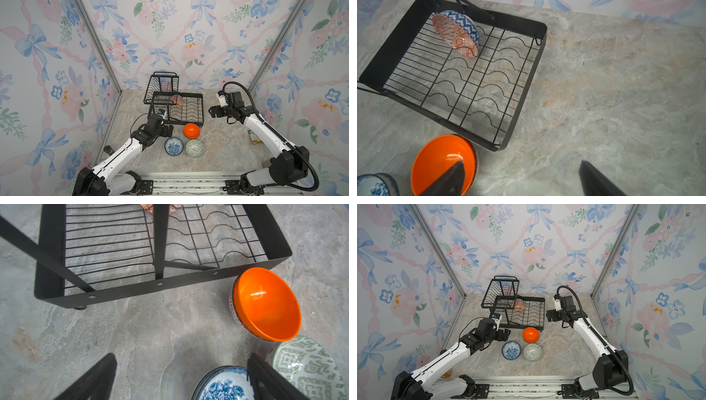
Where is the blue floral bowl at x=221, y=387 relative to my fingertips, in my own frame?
You'd move 6.0 cm right, 12.7 cm down and 5.0 cm forward.

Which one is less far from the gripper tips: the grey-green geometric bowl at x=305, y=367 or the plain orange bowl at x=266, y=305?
The plain orange bowl — that one's closer.

